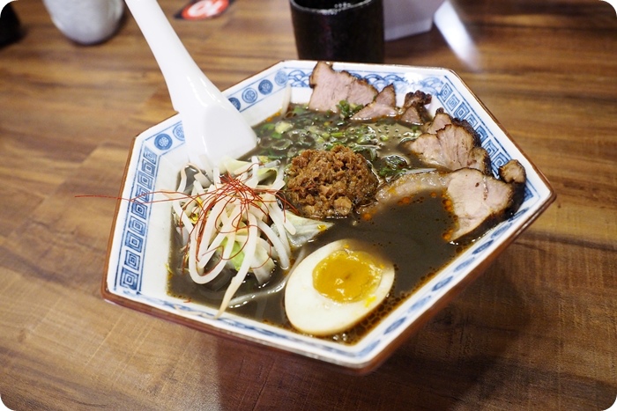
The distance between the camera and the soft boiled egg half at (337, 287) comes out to 11.9 in.
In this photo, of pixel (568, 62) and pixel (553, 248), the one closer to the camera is pixel (553, 248).
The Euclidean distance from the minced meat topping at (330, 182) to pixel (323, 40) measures 5.4 in.
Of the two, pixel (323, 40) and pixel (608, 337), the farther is pixel (323, 40).
